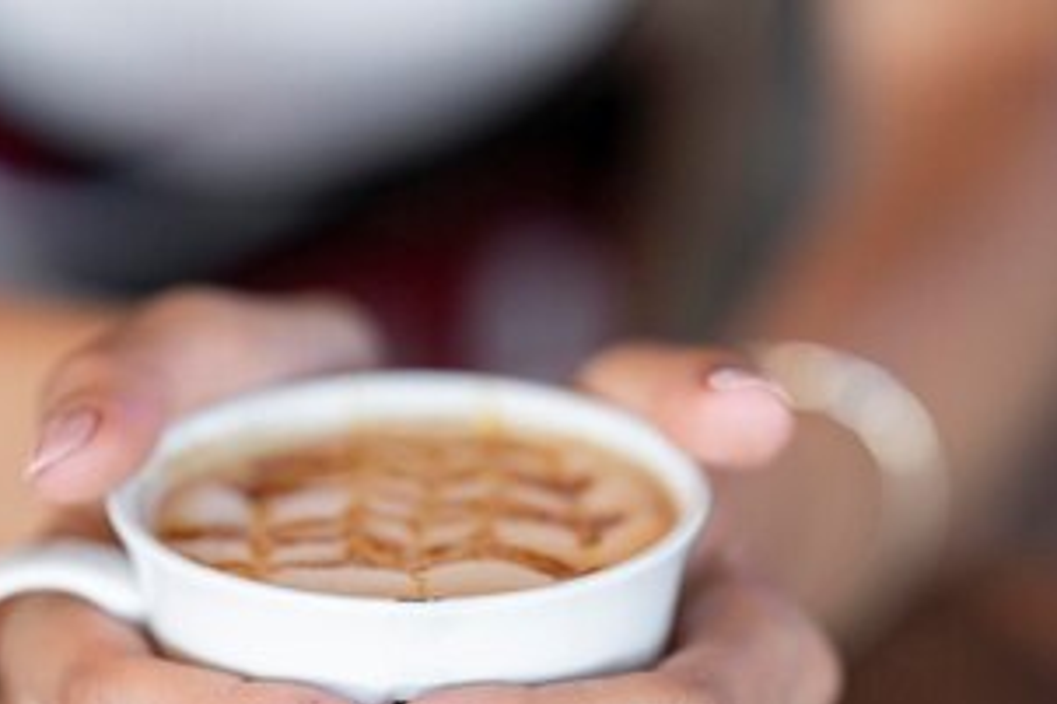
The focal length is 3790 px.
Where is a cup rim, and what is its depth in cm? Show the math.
Pixel: (432, 401)
Edge pixels: (110, 499), (705, 478)
Size in the image = sqrt((705 - 110)**2 + (499 - 478)**2) = 595 px
Actual size ~ 8.5 cm
Distance from the camera = focal length * actual size / size in the image = 3790 * 8.5 / 595 = 54.1 cm
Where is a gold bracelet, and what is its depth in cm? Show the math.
Pixel: (880, 439)
Edge pixels: (803, 341), (943, 551)
Size in the image = sqrt((943 - 803)**2 + (551 - 341)**2) = 252 px
Actual size ~ 5.1 cm
Distance from the camera = focal length * actual size / size in the image = 3790 * 5.1 / 252 = 76.7 cm
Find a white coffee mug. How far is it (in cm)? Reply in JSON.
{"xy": [362, 667], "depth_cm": 49.6}
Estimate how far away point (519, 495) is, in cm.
53.7
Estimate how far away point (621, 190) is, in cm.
98.1
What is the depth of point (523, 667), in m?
0.500
